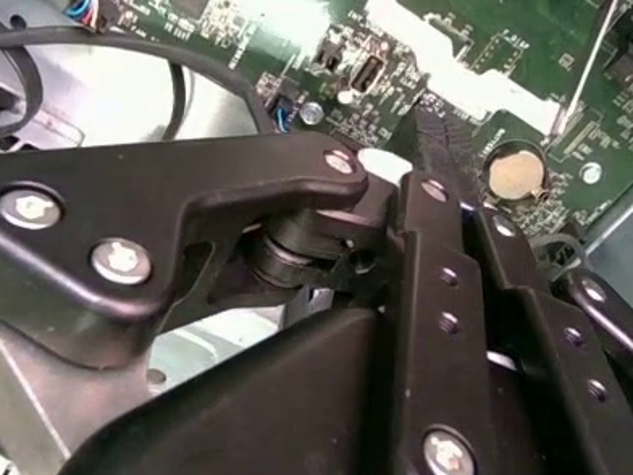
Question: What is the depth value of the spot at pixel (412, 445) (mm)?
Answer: 63 millimeters.

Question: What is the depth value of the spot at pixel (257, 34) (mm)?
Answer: 205 millimeters.

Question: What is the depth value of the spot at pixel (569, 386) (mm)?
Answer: 81 millimeters.

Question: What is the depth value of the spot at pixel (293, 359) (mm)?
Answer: 77 millimeters.

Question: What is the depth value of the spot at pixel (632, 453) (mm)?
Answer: 74 millimeters.

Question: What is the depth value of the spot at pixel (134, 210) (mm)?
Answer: 81 millimeters.

